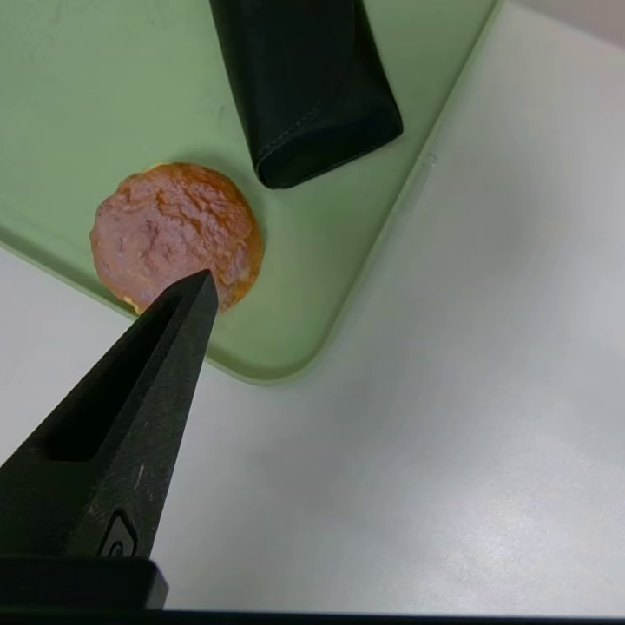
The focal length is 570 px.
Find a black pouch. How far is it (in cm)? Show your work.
Pixel: (309, 83)
Edges: (235, 98), (378, 55)
Size in the image = √((378 - 235)² + (98 - 55)²) = 149 px
Actual size ≈ 6.9 cm
Depth = focal length · actual size / size in the image = 570 · 6.9 / 149 = 26.4 cm
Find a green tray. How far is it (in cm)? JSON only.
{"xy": [4, 102], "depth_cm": 30.6}
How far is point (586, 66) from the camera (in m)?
0.272
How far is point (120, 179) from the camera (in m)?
0.296
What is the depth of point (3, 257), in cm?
30.4
